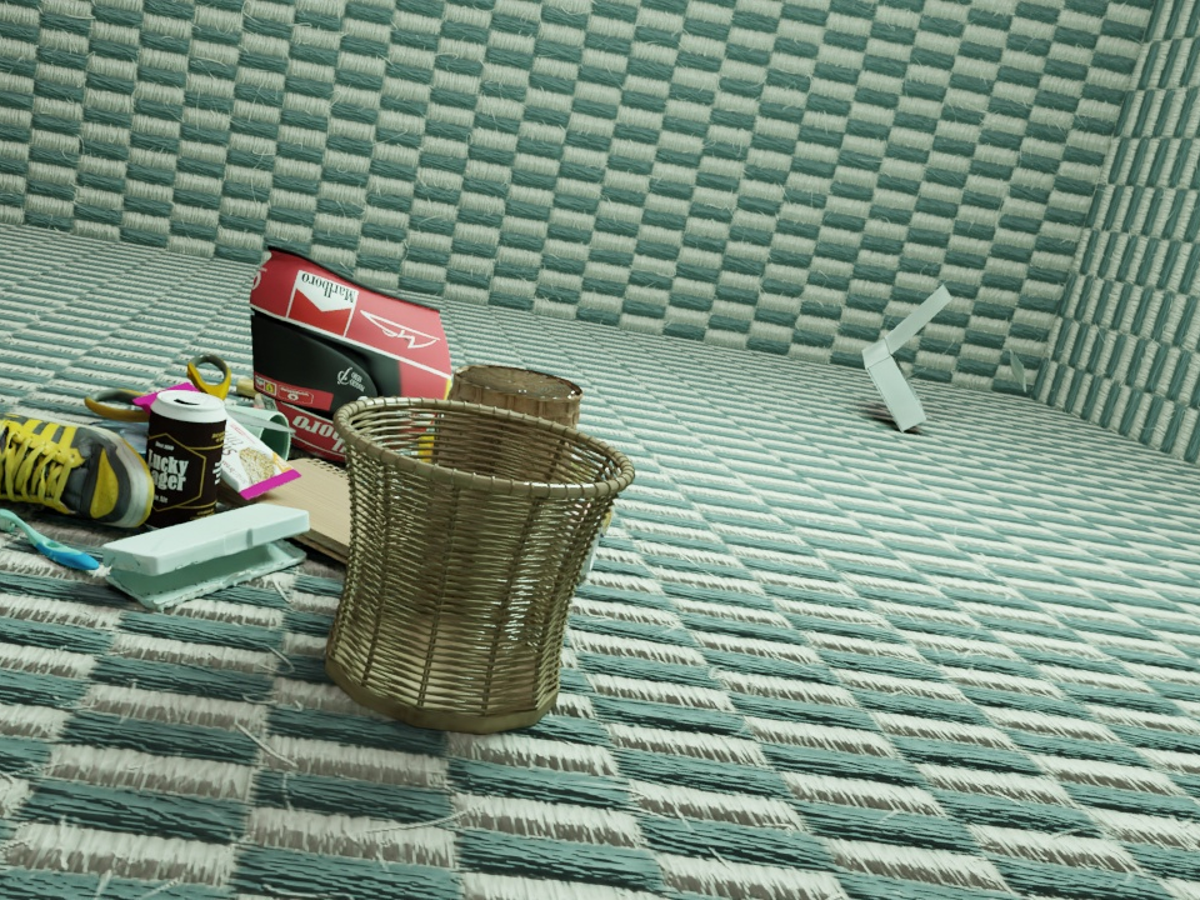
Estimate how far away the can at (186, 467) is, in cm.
109.1
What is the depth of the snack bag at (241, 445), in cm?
116.6
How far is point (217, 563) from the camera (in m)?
0.975
